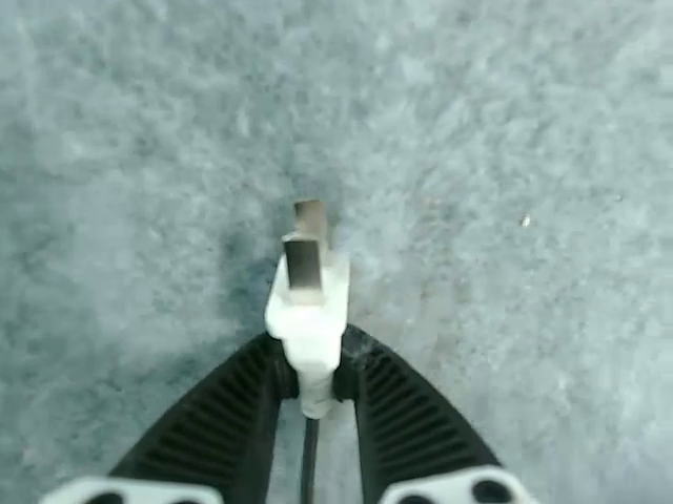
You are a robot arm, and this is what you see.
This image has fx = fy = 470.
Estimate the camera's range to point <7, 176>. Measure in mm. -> 87 mm
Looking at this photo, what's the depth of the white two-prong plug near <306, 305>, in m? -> 0.094 m
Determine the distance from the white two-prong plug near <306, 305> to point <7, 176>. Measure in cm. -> 6.0 cm
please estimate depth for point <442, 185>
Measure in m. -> 0.099 m
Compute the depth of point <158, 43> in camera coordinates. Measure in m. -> 0.079 m
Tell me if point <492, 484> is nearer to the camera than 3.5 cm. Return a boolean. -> false
